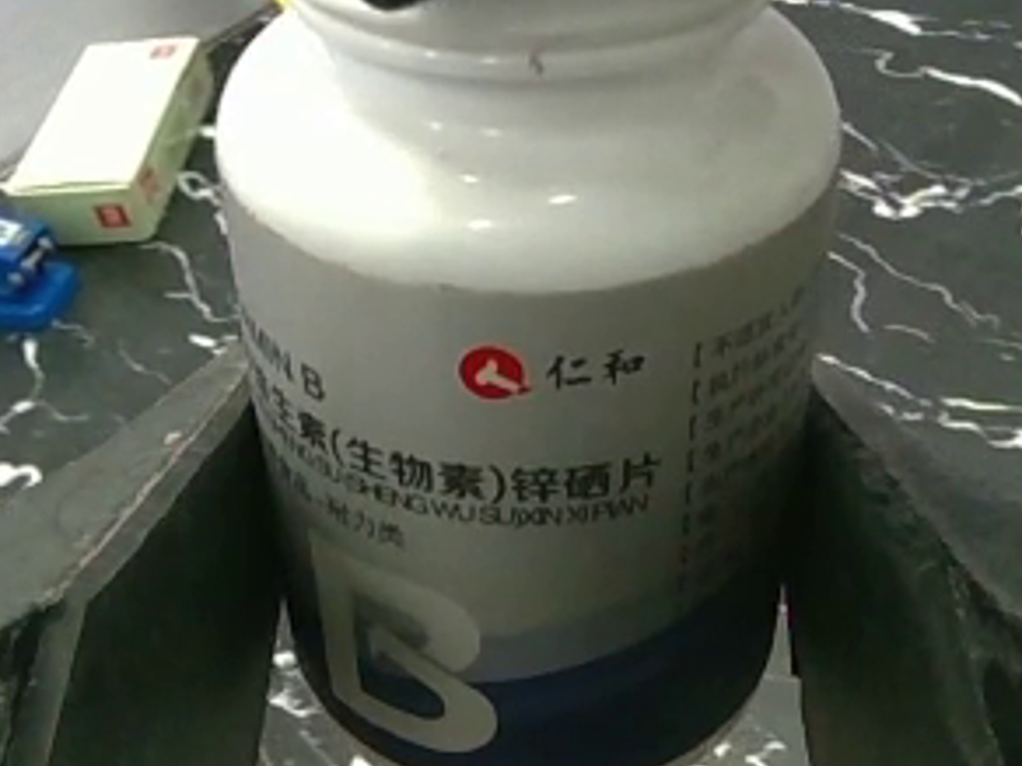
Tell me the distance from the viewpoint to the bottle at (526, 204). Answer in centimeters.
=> 9.3 cm
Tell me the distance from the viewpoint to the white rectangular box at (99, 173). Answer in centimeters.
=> 56.7 cm
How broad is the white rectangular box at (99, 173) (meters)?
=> 0.067 m
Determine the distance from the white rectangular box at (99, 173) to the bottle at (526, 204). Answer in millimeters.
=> 510 mm
